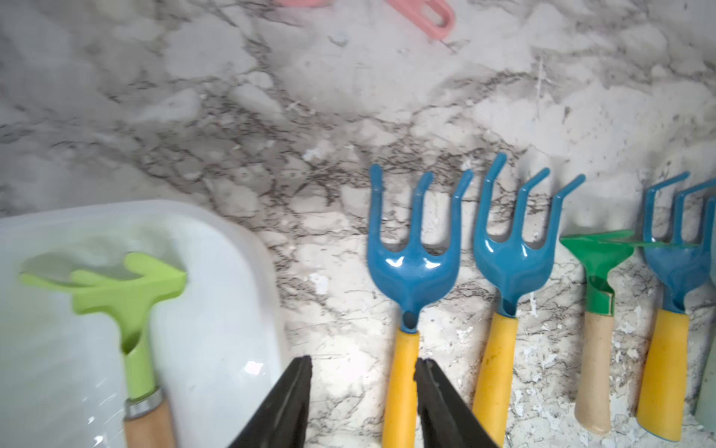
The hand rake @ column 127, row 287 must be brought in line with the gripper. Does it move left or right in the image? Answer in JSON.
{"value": "right"}
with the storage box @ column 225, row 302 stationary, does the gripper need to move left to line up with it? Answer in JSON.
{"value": true}
